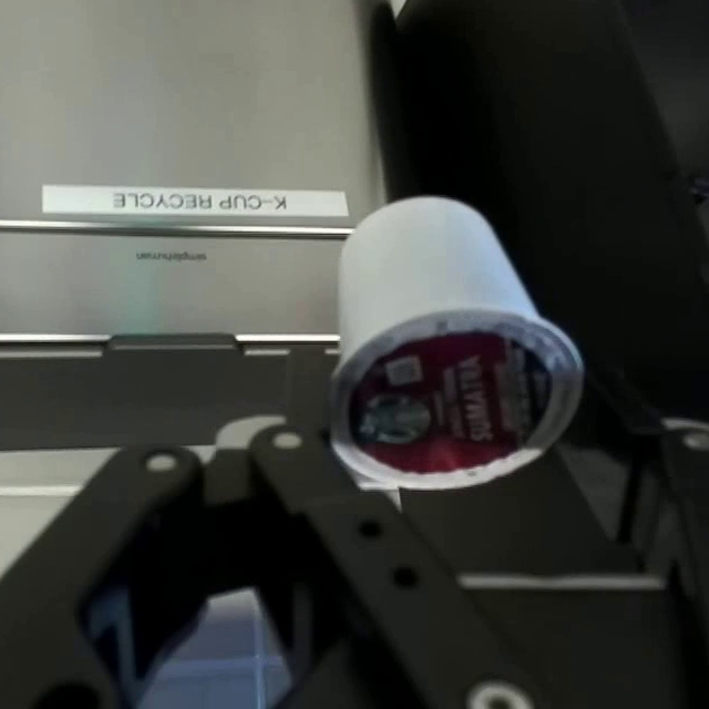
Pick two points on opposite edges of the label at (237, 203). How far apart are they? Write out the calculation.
Physical size ~ 11.9 cm
Opposite edges: (41, 199), (347, 206)
Size in the image = sqrt((347 - 41)**2 + (206 - 199)**2) = 306 px
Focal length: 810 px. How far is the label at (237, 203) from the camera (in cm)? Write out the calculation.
Depth = focal length * physical size / size in the image = 810 * 11.9 / 306 = 31.5 cm
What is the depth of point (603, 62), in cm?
26.6
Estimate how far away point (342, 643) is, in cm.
8.6
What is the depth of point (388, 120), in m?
0.36
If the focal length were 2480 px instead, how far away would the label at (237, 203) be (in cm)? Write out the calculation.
Depth = focal length * physical size / size in the image = 2480 * 11.9 / 306 = 96.4 cm
